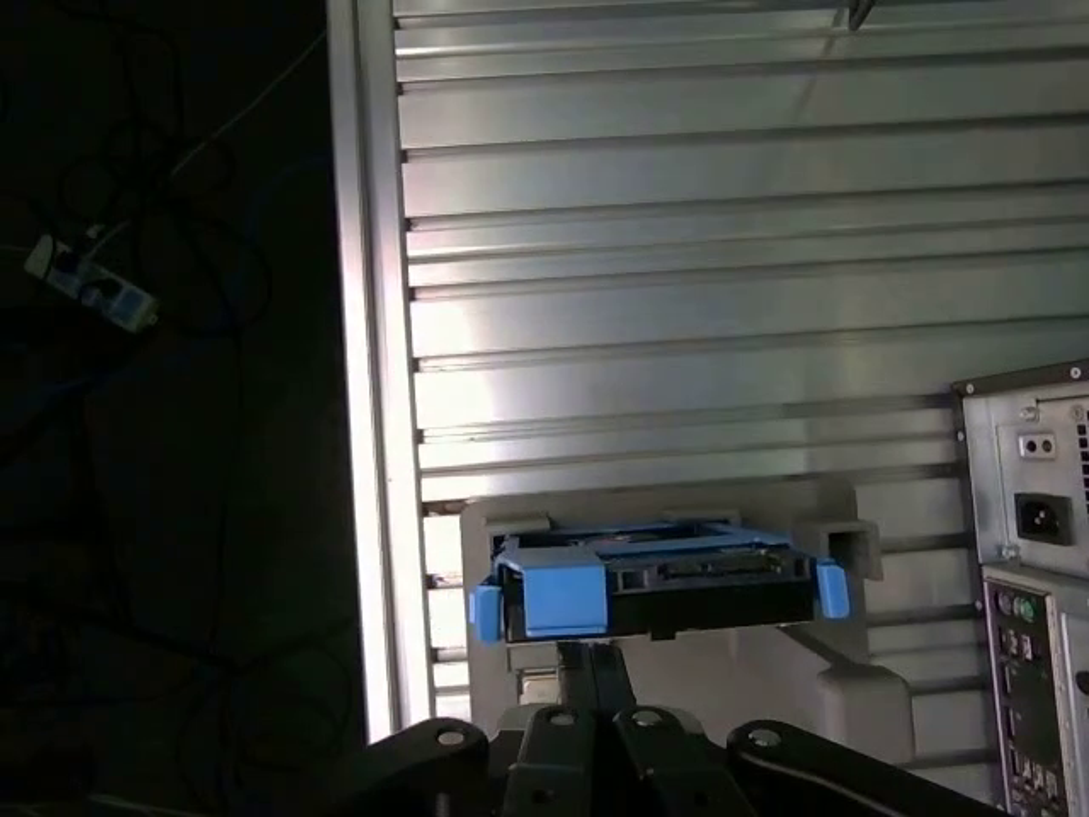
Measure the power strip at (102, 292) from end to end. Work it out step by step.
True size ≈ 23.7 cm
Endpoints: (33, 251), (155, 323)
Apparent size = √((155 − 33)² + (323 − 251)²) = 142 px
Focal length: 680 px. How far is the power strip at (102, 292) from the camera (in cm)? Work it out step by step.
Distance from the camera = focal length × true size ÷ apparent size = 680 × 23.7 ÷ 142 = 113.5 cm
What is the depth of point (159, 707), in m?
1.146
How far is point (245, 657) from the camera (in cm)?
115.4
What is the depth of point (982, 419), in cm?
36.7
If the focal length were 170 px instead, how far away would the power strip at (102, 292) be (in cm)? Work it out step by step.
Distance from the camera = focal length × true size ÷ apparent size = 170 × 23.7 ÷ 142 = 28.4 cm
